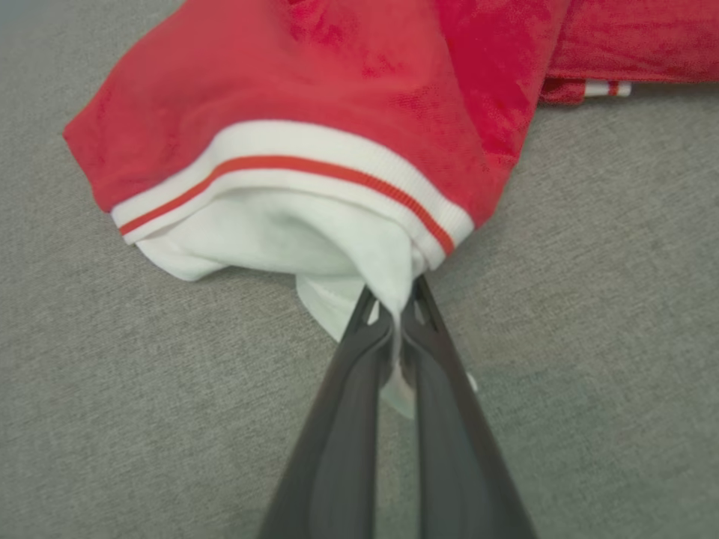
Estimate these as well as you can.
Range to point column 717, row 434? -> 10.6cm
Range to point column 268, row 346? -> 13.8cm
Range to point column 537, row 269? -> 12.3cm
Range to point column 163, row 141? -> 13.0cm
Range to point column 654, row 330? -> 11.3cm
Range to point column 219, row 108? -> 10.9cm
